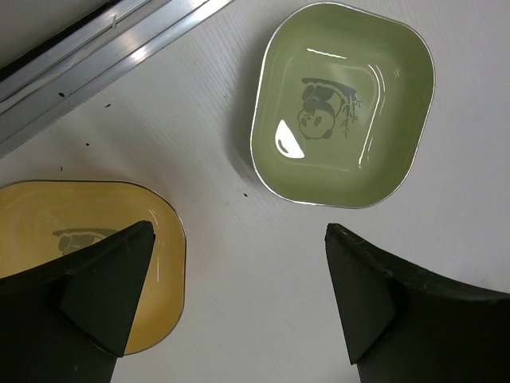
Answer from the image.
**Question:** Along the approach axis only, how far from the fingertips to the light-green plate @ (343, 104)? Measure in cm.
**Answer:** about 14.8 centimetres

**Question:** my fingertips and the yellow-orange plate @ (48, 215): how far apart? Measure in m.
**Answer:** about 0.169 metres

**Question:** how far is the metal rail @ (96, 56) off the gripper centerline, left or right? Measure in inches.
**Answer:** left by 4.4 inches

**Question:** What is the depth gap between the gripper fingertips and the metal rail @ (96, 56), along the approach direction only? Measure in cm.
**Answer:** about 14.8 centimetres

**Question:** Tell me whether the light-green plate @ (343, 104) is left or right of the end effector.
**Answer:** right

